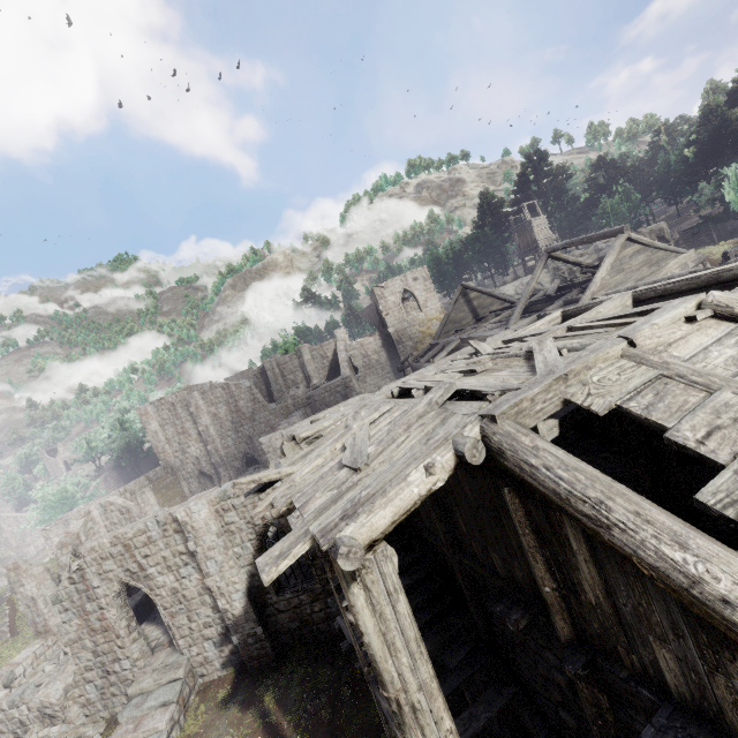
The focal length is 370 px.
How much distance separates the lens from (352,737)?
1161cm

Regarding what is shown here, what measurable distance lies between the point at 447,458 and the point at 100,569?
17928 mm

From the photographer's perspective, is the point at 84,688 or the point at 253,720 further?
the point at 84,688

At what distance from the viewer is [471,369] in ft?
23.4

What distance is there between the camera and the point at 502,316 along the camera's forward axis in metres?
26.4

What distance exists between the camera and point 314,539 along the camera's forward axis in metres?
4.53

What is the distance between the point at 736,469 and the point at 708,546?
3.76ft

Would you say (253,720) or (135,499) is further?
(135,499)

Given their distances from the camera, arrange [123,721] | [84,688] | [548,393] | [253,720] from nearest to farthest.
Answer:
1. [548,393]
2. [253,720]
3. [123,721]
4. [84,688]

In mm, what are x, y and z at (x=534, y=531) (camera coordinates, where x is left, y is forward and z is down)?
(-2097, 4676, 2053)

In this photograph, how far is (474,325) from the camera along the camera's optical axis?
91.8 ft

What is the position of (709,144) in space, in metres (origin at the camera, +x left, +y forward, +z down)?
(-40.03, 43.34, -26.34)

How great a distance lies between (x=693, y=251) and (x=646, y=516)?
22204 millimetres

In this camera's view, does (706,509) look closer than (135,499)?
Yes

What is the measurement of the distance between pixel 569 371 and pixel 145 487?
35649 millimetres

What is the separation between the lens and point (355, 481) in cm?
511

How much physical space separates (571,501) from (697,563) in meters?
1.01

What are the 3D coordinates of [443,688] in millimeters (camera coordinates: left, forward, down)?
(-1373, 6812, 5908)

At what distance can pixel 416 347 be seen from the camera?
3831 centimetres

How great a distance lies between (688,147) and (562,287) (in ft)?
129

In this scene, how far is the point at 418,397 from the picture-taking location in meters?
7.38

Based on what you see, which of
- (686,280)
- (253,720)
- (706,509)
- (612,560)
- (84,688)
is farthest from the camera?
(84,688)

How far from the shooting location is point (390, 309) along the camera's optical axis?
38.1 m
